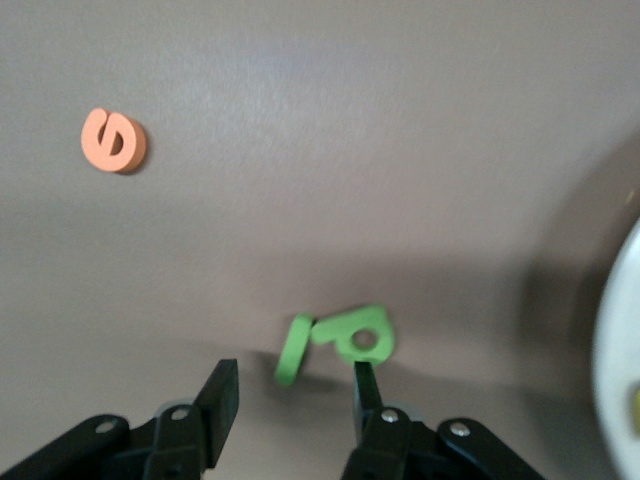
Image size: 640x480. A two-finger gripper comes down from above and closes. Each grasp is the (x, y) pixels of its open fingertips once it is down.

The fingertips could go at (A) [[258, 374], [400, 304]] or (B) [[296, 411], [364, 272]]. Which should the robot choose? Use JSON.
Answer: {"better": "A", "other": "slips"}

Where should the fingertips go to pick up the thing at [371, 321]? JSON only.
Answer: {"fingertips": [[238, 363], [430, 320]]}

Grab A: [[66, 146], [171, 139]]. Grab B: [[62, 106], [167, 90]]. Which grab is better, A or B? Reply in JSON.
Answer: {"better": "A", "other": "slips"}

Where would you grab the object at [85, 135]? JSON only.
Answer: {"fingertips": [[109, 195], [127, 88]]}

